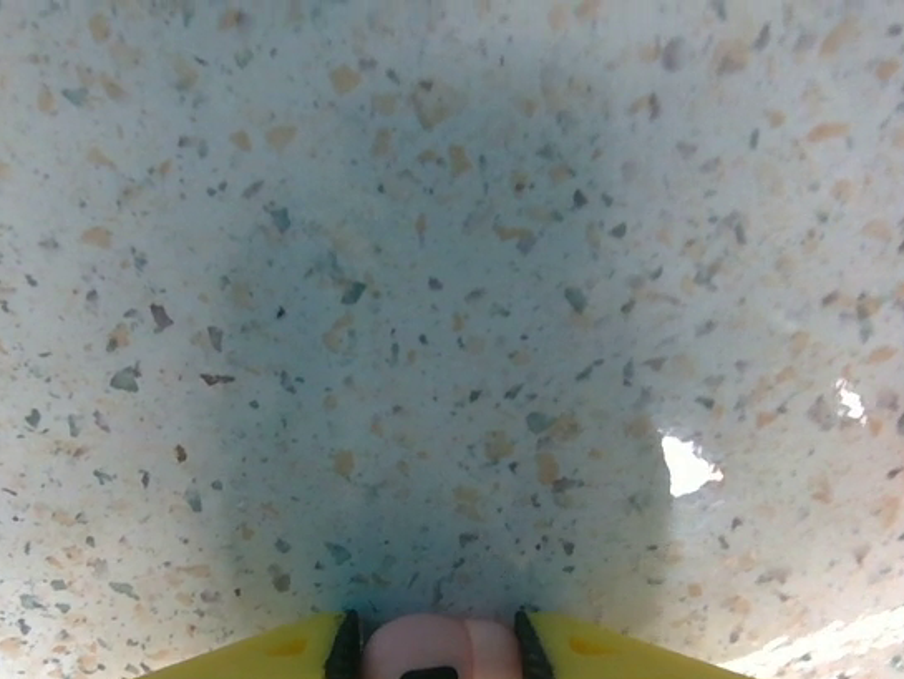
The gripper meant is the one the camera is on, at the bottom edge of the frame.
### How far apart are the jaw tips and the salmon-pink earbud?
I'd put it at 0.9 centimeters.

